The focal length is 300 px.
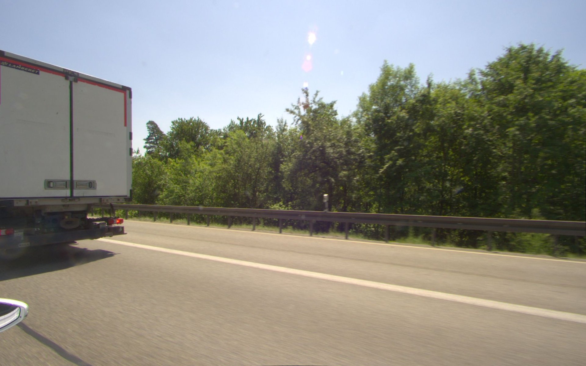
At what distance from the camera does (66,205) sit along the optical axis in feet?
20.6

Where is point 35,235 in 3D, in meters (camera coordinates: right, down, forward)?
(-5.16, 0.89, 6.00)

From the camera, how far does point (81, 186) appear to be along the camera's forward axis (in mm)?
6189

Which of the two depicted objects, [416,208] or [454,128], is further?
[454,128]

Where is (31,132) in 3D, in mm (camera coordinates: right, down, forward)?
(-4849, -996, 5557)

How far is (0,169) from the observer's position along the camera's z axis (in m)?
5.16

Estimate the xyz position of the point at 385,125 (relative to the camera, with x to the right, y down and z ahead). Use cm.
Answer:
(495, -327, 1617)

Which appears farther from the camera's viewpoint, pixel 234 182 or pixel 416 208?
pixel 234 182

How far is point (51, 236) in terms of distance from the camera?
5783 millimetres

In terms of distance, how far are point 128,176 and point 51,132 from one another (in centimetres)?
169

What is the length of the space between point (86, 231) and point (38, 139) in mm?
2032

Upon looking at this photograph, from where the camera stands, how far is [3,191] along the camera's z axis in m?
5.21

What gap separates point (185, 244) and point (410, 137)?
39.6 ft

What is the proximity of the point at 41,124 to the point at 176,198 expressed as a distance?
2078cm

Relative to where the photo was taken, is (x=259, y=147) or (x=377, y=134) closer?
(x=377, y=134)

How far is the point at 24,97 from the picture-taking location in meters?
5.46

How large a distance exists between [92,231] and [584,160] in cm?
1821

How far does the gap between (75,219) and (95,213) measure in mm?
559

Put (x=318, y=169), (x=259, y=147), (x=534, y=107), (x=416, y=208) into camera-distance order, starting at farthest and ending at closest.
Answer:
(x=259, y=147) > (x=318, y=169) > (x=416, y=208) > (x=534, y=107)

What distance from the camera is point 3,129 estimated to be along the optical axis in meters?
5.20

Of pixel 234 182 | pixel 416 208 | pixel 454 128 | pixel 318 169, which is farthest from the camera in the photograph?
pixel 234 182

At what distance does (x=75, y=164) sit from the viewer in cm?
616

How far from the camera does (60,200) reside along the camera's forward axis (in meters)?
5.95
